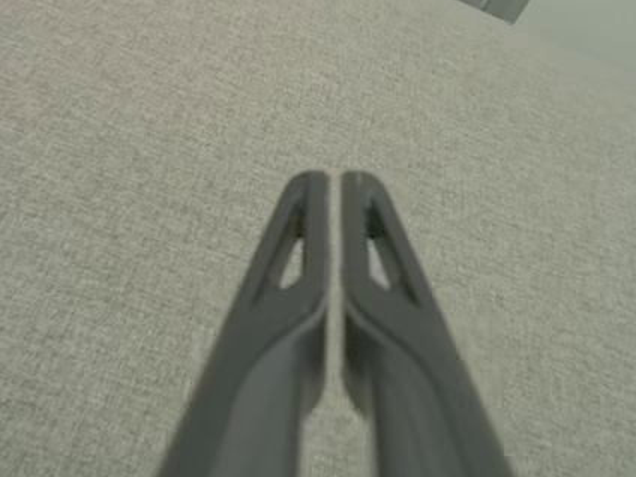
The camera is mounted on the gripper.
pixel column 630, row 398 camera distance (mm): 255
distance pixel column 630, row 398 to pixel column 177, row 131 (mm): 180
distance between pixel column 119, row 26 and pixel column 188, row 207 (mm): 96
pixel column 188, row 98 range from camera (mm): 269
